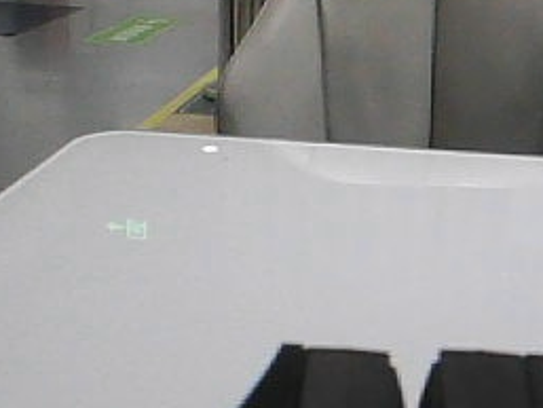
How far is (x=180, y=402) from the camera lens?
515 mm

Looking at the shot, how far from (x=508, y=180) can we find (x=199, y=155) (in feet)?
0.853

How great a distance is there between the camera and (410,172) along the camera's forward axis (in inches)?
33.56

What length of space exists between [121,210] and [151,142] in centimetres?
16.9

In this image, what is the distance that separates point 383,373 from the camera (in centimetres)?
10.8

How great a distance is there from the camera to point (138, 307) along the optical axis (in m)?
0.615

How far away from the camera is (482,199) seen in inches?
30.96

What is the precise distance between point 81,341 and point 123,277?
8.4 centimetres

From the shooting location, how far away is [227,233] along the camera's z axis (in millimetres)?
722

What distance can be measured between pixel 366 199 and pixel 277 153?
13.7cm

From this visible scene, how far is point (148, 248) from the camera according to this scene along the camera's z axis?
0.698m

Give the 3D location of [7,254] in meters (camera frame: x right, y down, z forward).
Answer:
(-0.164, 0.032, 0.685)

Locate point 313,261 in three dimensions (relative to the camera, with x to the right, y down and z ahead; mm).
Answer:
(28, 37, 679)

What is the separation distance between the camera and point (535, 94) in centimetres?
112.5

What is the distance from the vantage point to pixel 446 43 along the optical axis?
1168 mm

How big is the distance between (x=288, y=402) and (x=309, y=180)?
72.9cm

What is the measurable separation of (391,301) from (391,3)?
61.2cm

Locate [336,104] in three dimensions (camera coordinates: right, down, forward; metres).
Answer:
(0.072, -0.111, 1.153)
